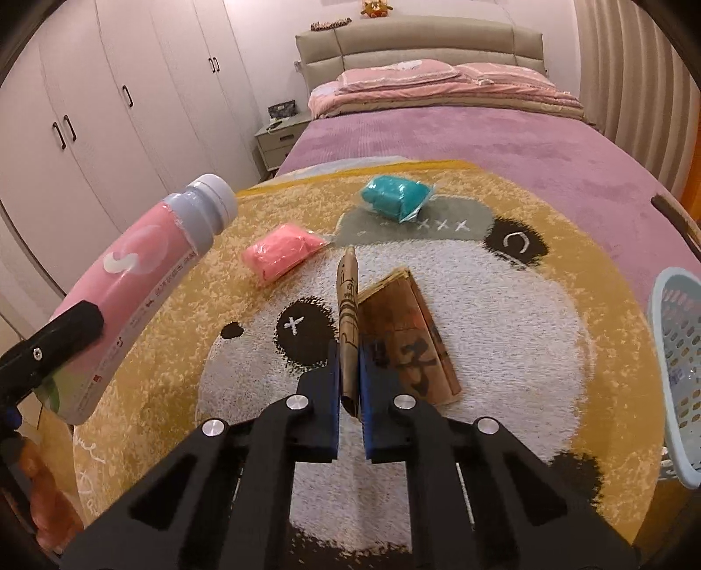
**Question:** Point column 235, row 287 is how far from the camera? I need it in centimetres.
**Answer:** 22.7 centimetres, roughly.

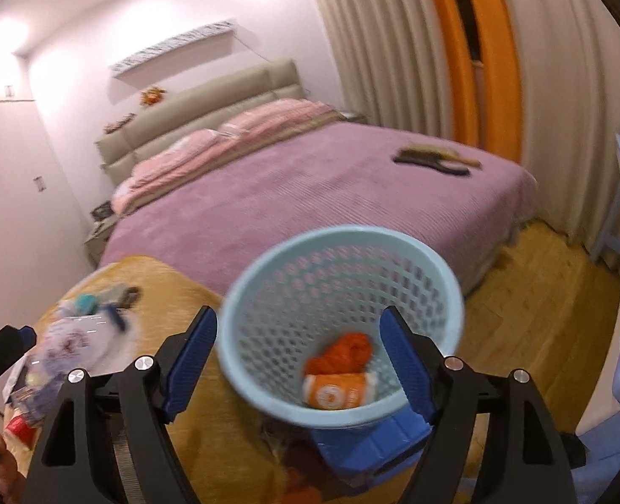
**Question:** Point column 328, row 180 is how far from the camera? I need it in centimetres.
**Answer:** 94.5 centimetres, roughly.

